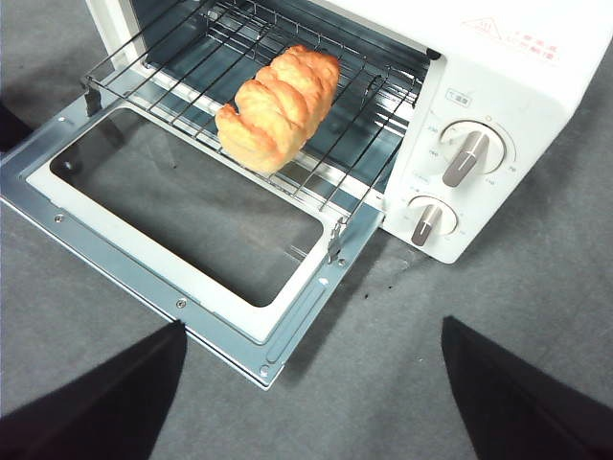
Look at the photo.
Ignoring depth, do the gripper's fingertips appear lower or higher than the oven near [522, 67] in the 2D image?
Lower
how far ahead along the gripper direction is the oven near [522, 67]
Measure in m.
Approx. 0.114m
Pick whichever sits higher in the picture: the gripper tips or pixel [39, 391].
The gripper tips
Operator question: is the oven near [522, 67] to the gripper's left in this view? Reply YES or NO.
NO
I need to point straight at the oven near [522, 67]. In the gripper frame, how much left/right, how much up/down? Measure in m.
Right by 0.097m, up by 0.069m
